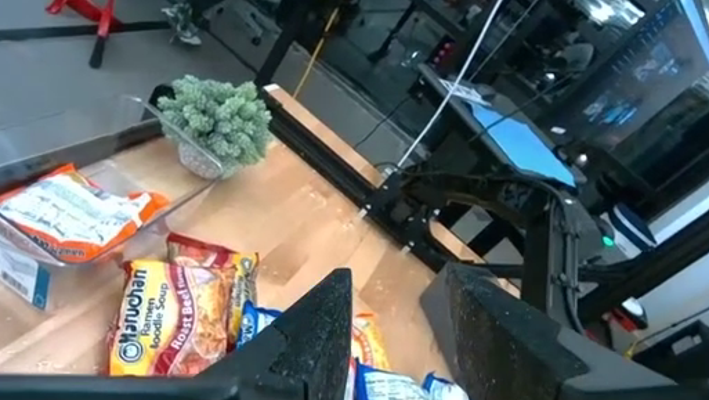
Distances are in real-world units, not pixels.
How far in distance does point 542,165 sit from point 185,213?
41.60 inches

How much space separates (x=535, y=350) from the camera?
65 millimetres

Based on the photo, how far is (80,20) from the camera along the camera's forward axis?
87.20 inches

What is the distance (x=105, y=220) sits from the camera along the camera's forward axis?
0.448 metres

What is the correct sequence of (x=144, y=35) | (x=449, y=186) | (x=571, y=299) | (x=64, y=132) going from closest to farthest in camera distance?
(x=571, y=299)
(x=64, y=132)
(x=449, y=186)
(x=144, y=35)

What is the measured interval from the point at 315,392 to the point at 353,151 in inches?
36.77

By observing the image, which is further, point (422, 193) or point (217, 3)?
point (217, 3)

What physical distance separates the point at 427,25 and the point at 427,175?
2.822 meters

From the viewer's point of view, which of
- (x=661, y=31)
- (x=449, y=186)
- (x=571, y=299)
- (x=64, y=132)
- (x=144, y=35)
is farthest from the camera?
(x=144, y=35)

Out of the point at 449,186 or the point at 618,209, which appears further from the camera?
the point at 618,209

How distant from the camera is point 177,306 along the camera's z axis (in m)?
0.438

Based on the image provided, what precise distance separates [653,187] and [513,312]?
368.9 centimetres

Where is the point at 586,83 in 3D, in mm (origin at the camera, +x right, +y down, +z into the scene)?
(501, -250, 959)

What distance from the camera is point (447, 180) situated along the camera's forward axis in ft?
2.402

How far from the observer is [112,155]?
0.594 metres

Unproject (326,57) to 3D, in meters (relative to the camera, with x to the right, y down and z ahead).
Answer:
(-0.219, -1.127, 3.561)

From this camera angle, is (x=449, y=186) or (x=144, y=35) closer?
(x=449, y=186)

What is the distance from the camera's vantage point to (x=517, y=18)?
9.627ft

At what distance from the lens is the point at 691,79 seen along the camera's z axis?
1.164 m

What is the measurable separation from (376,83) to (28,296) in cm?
331.1

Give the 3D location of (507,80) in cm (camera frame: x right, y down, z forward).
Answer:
(99.4, -77.0, 289.5)

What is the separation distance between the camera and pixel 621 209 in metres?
2.855

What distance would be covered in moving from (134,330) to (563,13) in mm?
3195
